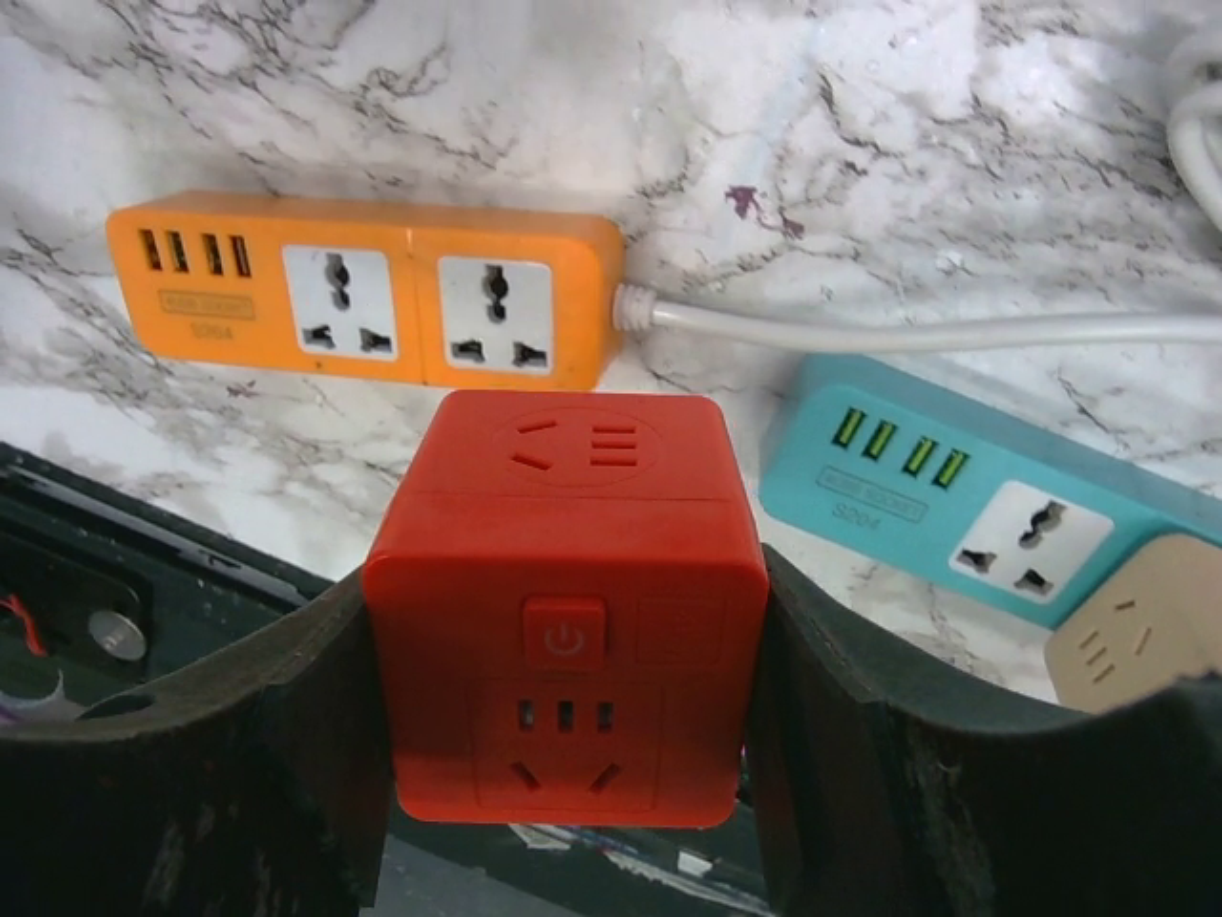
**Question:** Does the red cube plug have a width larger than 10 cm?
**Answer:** No

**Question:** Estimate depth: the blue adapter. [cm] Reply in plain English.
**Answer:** Close to 21.6 cm.

